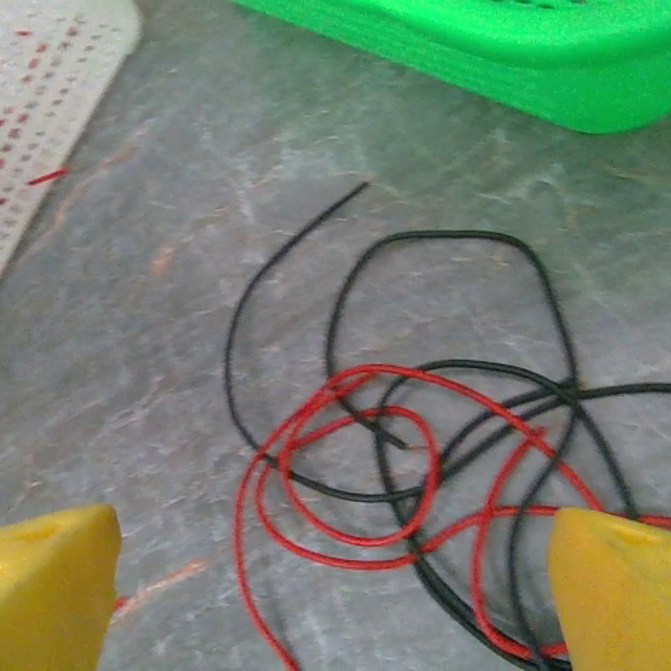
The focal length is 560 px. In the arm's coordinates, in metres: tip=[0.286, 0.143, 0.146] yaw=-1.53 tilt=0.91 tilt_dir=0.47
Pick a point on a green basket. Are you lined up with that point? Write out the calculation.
Green basket: pixel (594, 60)
Where the gripper would land if it went straight down: (504, 527)
Error right in the picture ≈ 0.055 m
Error up in the picture ≈ 0.111 m
Picture right, in the arm's axes = (cos(yaw), sin(yaw)) = (cos(-1.53), sin(-1.53)) = (0.041, -0.999)
Picture up, in the arm's axes = (-sin(yaw), cos(yaw)) = (0.999, 0.041)
Move = error right × picture right + error up × picture up = 0.055 × (0.041, -0.999) + 0.111 × (0.999, 0.041) = (0.113, -0.050) m
New position = tip + move = (0.286, 0.143) + (0.113, -0.050) = (0.399, 0.093) m
Distance to move = √(0.113² + (-0.050)²) = 0.124 m
Lined up (within 0.02 m)? 0.124 ≥ 0.02, so no
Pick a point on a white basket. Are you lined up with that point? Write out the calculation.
White basket: pixel (4, 73)
Where the gripper would land if it went straight down: (504, 527)
Error right in the picture ≈ -0.238 m
Error up in the picture ≈ 0.246 m
Picture right, in the arm's axes = (cos(yaw), sin(yaw)) = (cos(-1.53), sin(-1.53)) = (0.041, -0.999)
Picture up, in the arm's axes = (-sin(yaw), cos(yaw)) = (0.999, 0.041)
Move = error right × picture right + error up × picture up = -0.238 × (0.041, -0.999) + 0.246 × (0.999, 0.041) = (0.236, 0.248) m
New position = tip + move = (0.286, 0.143) + (0.236, 0.248) = (0.522, 0.391) m
Distance to move = √(0.236² + 0.248²) = 0.342 m
Lined up (within 0.02 m)? 0.342 ≥ 0.02, so no
